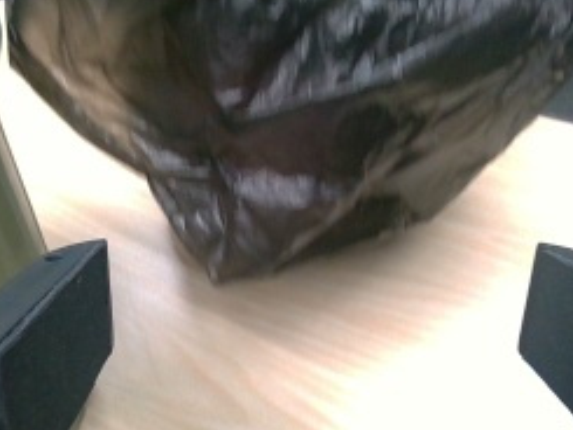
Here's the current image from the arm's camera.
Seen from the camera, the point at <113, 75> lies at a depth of 9 inches.
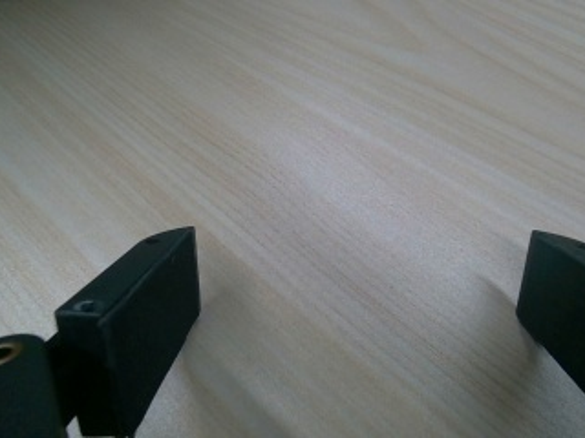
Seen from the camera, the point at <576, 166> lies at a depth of 5 inches.
